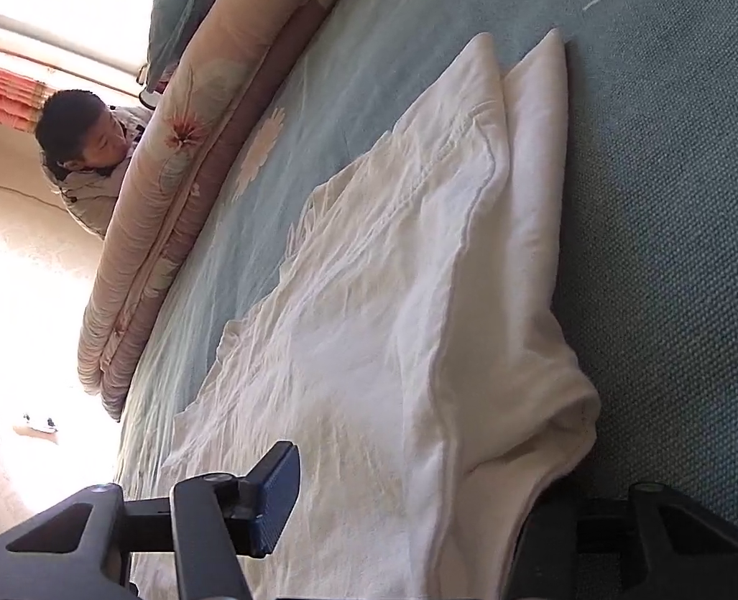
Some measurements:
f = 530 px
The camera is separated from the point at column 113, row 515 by 8 centimetres.
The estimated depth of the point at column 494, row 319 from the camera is 13 centimetres.
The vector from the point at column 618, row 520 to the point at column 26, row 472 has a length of 216 centimetres.
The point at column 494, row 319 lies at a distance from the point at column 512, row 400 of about 2 centimetres.
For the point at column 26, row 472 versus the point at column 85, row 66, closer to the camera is the point at column 26, row 472.
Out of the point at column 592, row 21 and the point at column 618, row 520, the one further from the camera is the point at column 592, row 21.
